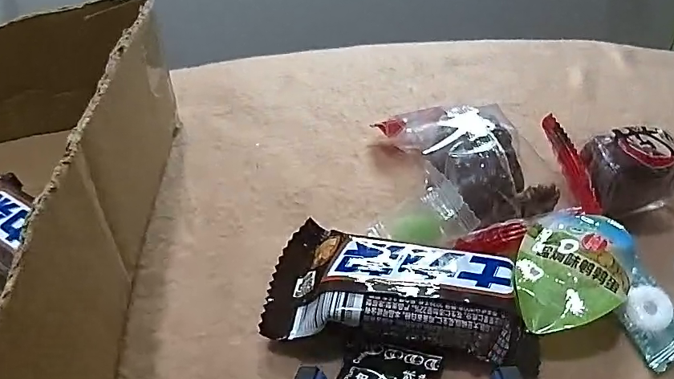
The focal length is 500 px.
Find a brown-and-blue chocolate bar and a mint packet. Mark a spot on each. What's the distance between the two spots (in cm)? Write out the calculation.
Brown-and-blue chocolate bar: at (398, 295), depth: about 13.5 cm
Mint packet: at (655, 318), depth: about 15.5 cm
Offset in the image plane: about 8.9 cm
Depth offset = 15.5 - 13.5 = 2.0 cm
Straight-line distance = sqrt(offset in the image plane^2 + depth offset^2) = sqrt(8.9^2 + 2.0^2) = 9.1 cm
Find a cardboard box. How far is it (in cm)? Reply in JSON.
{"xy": [96, 217], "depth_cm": 11.2}
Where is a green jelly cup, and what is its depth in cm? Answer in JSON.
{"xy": [566, 282], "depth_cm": 14.6}
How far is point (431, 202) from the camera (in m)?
0.165
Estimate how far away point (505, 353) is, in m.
0.137
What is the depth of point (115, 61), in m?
0.118
